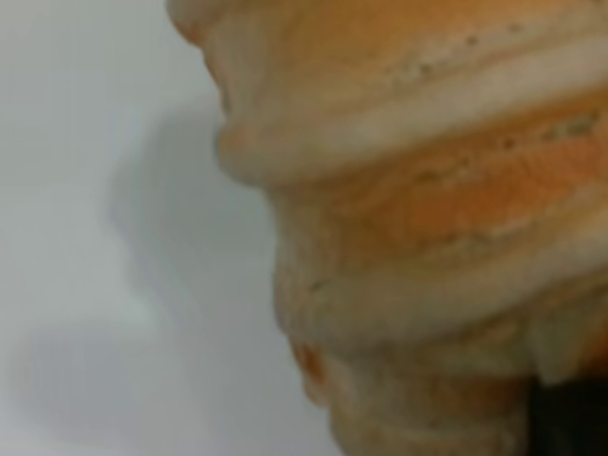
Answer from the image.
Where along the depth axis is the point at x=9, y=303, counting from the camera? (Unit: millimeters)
The range from the camera to the point at x=9, y=303 is 313 millimeters.
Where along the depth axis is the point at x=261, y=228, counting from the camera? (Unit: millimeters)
The range from the camera to the point at x=261, y=228 is 324 millimeters.
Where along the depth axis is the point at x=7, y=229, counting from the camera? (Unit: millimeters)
The range from the camera to the point at x=7, y=229 is 316 millimeters.
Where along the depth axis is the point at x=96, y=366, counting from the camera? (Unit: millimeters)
The range from the camera to the point at x=96, y=366 is 313 millimeters.
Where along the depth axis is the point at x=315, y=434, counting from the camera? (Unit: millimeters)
The range from the camera to the point at x=315, y=434 is 317 millimeters.
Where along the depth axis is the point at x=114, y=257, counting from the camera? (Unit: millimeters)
The range from the camera to the point at x=114, y=257 is 318 millimeters.
